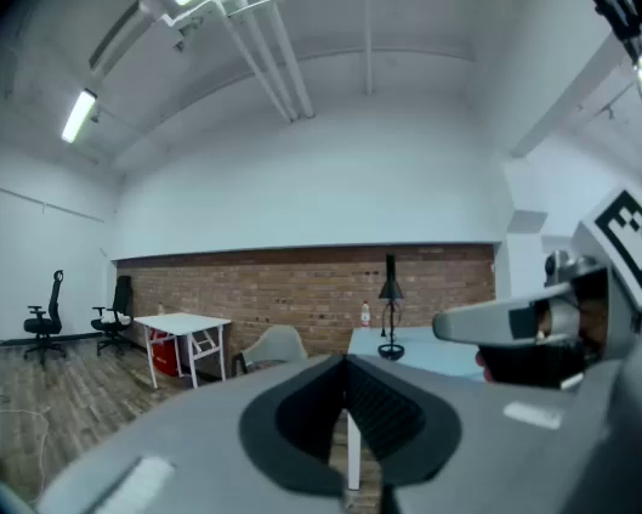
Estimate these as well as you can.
**Question:** How far away from the viewer does the surface at 352,274 sit? Tell me briefly.
**Answer:** 4.8 feet or so.

**Question:** hey which is further back, the surface at 376,343 or the chair seen at 274,346
Tell me briefly.
**Answer:** That would be the chair seen at 274,346.

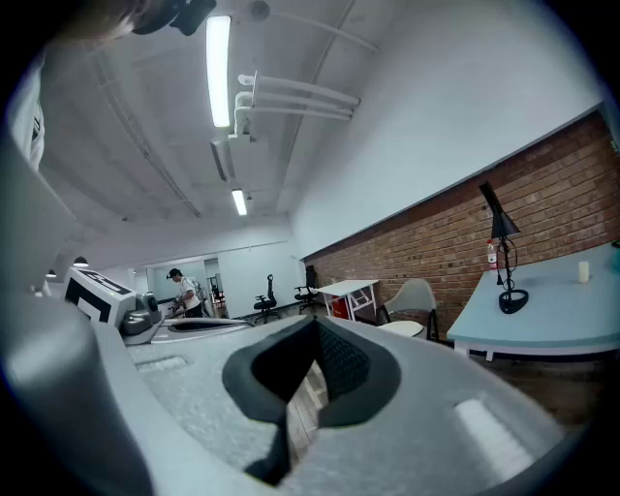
**Question:** How far away from the viewer does the chair seen at 417,295 sit? Tell me briefly.
**Answer:** 3.5 feet or so.

**Question:** hey which is further back, the surface at 231,265 or the surface at 285,228
Tell me briefly.
**Answer:** That would be the surface at 285,228.

